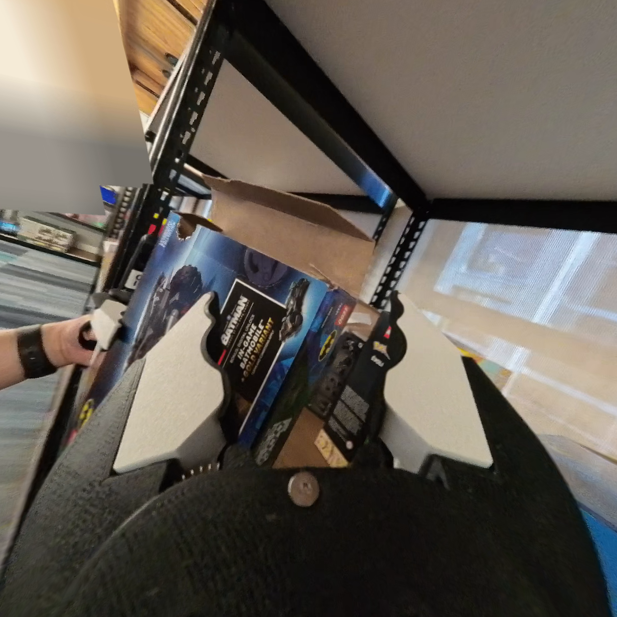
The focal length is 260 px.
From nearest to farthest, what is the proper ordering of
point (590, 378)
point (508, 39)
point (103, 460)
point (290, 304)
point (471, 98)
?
point (103, 460), point (290, 304), point (508, 39), point (471, 98), point (590, 378)

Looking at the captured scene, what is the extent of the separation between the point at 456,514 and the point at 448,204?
0.774m

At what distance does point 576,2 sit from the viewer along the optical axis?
0.234m

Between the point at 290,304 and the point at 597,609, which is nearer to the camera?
the point at 597,609

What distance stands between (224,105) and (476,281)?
80.7cm

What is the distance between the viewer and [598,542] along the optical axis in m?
0.109

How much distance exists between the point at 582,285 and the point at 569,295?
0.080 feet

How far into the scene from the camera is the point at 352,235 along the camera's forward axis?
0.182 metres

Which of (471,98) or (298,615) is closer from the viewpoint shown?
(298,615)

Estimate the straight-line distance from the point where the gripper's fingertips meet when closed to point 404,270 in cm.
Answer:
64.9

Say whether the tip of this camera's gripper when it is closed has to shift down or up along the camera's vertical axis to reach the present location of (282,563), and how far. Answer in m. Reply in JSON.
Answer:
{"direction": "down", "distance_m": 0.054}

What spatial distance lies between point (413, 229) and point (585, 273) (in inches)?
14.47

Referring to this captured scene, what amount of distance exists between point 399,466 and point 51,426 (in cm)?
70.6

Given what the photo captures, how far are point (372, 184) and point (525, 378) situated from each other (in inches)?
22.94

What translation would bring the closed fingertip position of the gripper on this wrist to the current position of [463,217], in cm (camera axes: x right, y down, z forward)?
(38.3, -21.1, 48.6)

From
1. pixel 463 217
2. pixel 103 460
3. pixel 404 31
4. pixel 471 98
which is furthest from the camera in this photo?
pixel 463 217

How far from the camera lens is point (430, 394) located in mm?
73

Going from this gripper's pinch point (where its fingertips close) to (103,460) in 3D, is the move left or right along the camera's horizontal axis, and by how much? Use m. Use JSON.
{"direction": "left", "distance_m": 0.045}

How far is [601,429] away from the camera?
1.373 ft

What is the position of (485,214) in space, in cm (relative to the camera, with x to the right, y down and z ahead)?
(41.0, -21.8, 60.0)

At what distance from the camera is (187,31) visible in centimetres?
302.5

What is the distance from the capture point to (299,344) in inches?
5.73

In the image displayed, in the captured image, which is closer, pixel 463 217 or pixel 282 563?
pixel 282 563

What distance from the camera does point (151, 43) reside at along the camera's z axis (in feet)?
11.538

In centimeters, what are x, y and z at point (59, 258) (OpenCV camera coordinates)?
(-408.2, -82.6, 425.1)

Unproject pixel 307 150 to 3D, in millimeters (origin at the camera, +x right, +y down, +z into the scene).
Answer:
(-3, -466, 765)

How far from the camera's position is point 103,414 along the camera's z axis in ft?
0.224
